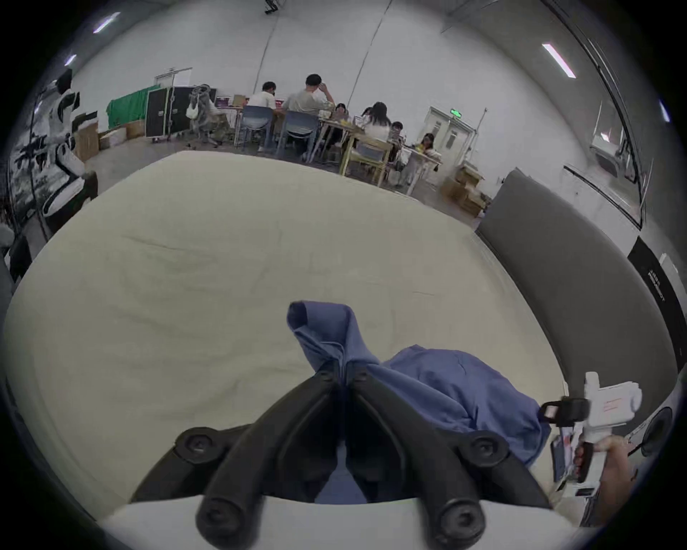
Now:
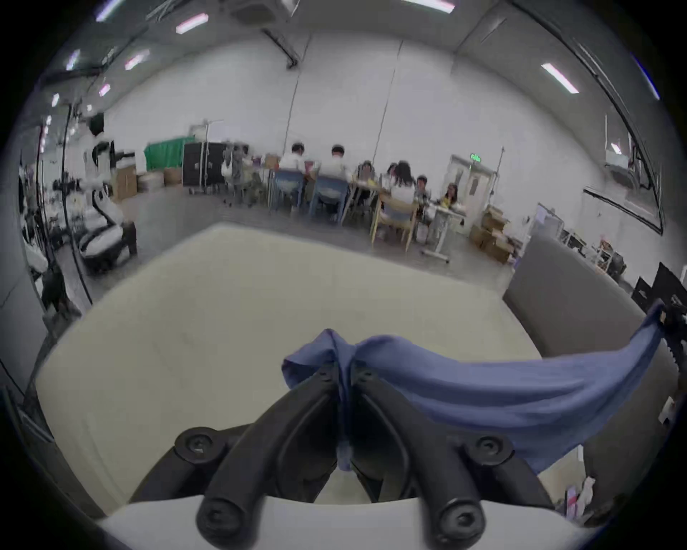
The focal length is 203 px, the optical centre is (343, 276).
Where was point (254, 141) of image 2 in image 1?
[222, 86]
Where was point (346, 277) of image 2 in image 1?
[314, 188]
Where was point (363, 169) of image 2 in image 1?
[337, 111]
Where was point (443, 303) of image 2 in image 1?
[415, 220]
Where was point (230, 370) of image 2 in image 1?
[181, 261]
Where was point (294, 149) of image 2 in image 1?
[265, 88]
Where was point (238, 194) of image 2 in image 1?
[203, 136]
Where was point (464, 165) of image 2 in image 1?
[443, 118]
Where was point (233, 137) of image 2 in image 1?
[201, 82]
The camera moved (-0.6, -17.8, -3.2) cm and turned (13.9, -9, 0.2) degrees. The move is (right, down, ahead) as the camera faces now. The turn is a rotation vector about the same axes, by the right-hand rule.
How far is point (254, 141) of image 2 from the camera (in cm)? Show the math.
In image 1: (222, 86)
Lens distortion: too large to triangulate
Estimated depth ≈ 490.1 cm
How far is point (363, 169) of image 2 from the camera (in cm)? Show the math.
In image 1: (337, 111)
Lens distortion: too large to triangulate
Estimated depth ≈ 395.1 cm
